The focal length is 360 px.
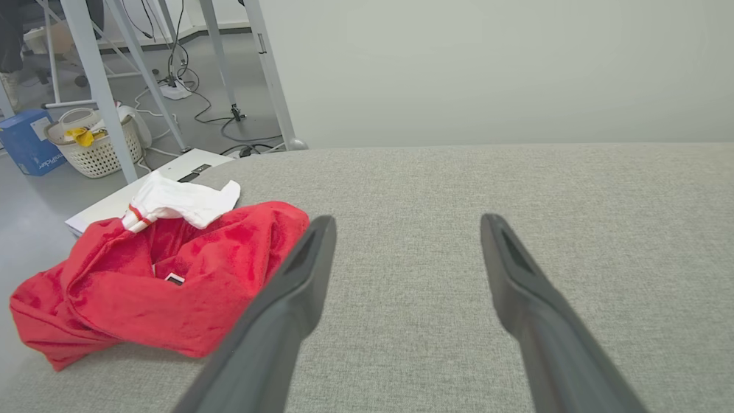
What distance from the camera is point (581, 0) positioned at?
47.0 centimetres

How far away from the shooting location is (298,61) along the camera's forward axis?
2.056 feet

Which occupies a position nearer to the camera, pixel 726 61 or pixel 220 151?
pixel 726 61

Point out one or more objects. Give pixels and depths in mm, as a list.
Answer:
- blue box (33, 141): 1192 mm
- white basket (96, 151): 1110 mm

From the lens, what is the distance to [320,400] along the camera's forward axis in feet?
0.689

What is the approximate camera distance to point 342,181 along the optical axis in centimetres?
38.4

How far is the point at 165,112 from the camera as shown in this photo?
118.3 cm

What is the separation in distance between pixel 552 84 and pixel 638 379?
484mm

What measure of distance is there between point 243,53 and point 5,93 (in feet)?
3.702

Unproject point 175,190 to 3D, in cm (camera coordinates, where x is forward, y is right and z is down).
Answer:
(34.5, -17.7, -1.5)

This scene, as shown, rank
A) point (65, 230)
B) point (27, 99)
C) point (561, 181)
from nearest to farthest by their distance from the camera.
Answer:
1. point (561, 181)
2. point (65, 230)
3. point (27, 99)

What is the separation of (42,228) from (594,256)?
1.301 metres

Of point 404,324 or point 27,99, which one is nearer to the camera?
point 404,324

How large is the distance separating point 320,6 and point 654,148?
1.647 feet

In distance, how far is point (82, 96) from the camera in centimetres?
185.0

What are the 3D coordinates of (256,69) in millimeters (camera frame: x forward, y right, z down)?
(1913, -577, -718)

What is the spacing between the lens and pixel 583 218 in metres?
0.288

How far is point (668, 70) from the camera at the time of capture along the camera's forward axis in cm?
49.3
